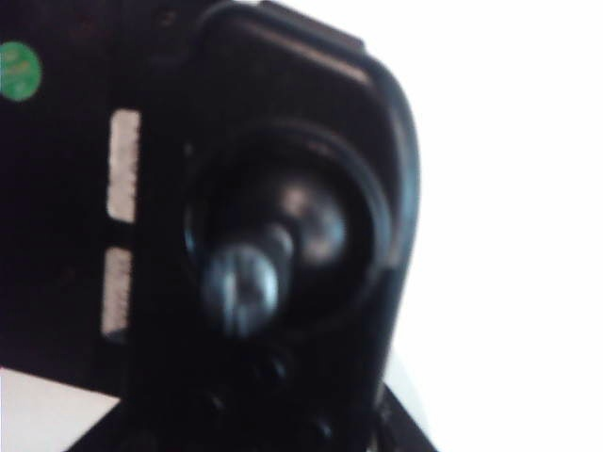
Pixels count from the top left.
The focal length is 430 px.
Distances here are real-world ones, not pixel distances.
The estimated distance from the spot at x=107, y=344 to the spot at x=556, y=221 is 9.4 centimetres.
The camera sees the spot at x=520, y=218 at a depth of 9.5 centimetres.
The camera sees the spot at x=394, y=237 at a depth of 6.0 centimetres.
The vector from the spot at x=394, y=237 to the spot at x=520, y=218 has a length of 5.0 centimetres.
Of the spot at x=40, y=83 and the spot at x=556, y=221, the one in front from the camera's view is the spot at x=40, y=83.
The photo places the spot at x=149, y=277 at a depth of 6.2 centimetres.
